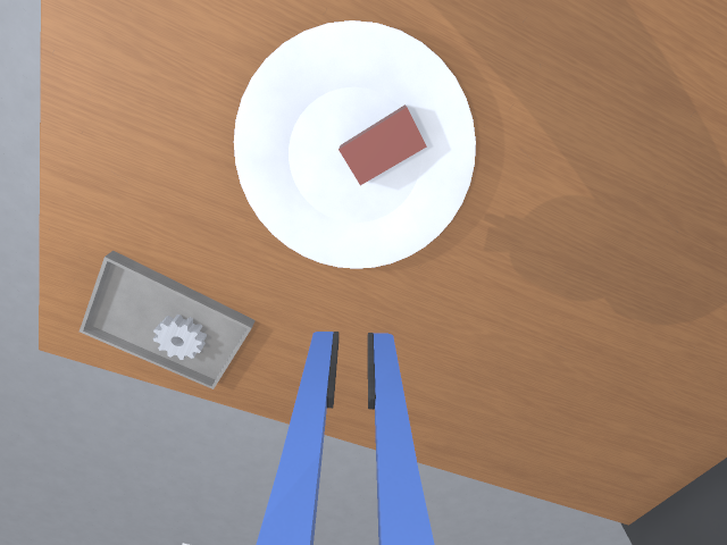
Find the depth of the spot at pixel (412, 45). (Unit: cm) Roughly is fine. Close to 29 cm.
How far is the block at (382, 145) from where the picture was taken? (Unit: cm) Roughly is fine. The camera is 32 cm from the block at (382, 145).
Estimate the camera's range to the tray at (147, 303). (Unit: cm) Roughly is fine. 43 cm, roughly.
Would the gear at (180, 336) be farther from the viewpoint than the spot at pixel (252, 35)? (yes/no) Yes
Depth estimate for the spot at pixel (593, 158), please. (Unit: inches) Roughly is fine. It's 13 in away.
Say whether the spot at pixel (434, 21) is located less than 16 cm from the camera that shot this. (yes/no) No
